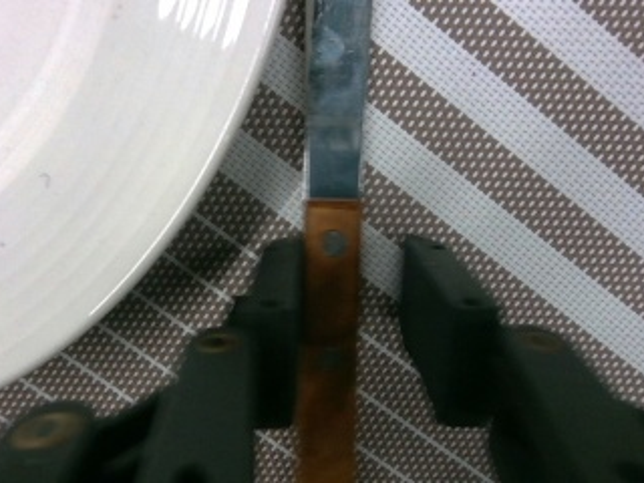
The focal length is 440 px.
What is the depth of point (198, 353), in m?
0.066
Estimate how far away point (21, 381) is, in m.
0.119
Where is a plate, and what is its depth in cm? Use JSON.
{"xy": [69, 103], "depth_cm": 9.1}
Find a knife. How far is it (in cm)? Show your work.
Location: (335, 417)
Edges: (305, 240), (360, 242)
Size in pixels = sqrt((360 - 305)**2 + (242 - 240)**2) = 55 px
True size ~ 1.1 cm
Distance = focal length * true size / size in pixels = 440 * 1.1 / 55 = 8.8 cm
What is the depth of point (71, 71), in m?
0.092
